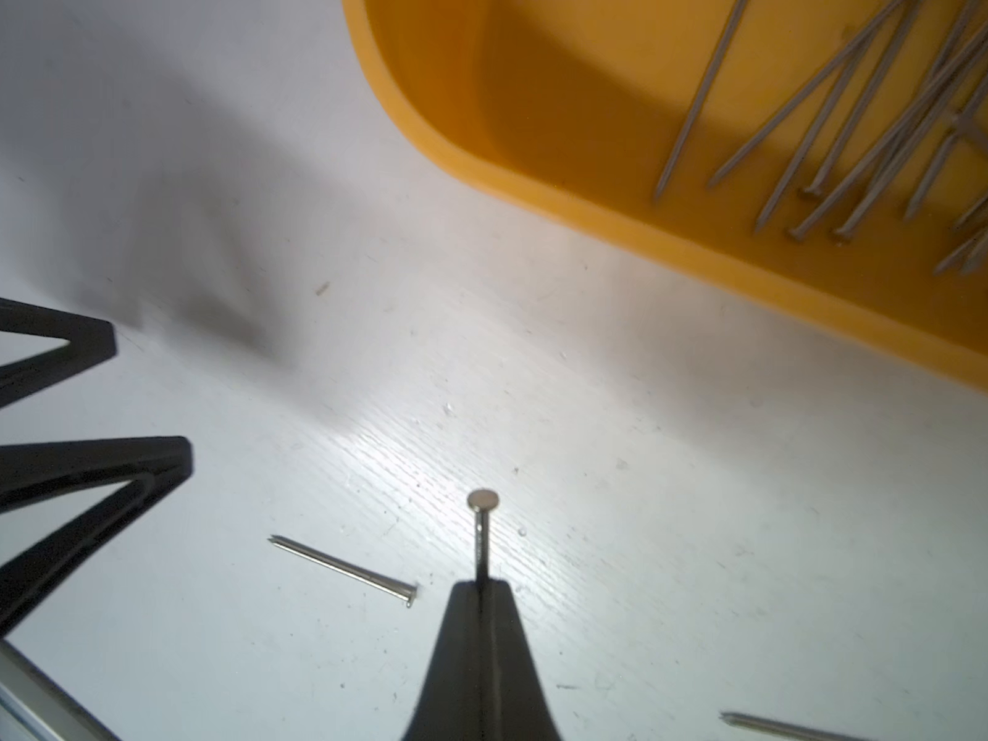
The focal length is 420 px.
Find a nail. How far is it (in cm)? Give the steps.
Position in the image: (406, 590)
Edge pixels: (277, 535), (414, 597)
Apparent size = √((414 - 277)² + (597 - 535)²) = 150 px
True size ≈ 7.0 cm
Distance from the camera = focal length × true size / apparent size = 420 × 7.0 / 150 = 19.6 cm
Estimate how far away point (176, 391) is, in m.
0.194
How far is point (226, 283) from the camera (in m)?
0.179
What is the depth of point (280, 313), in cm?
17.6
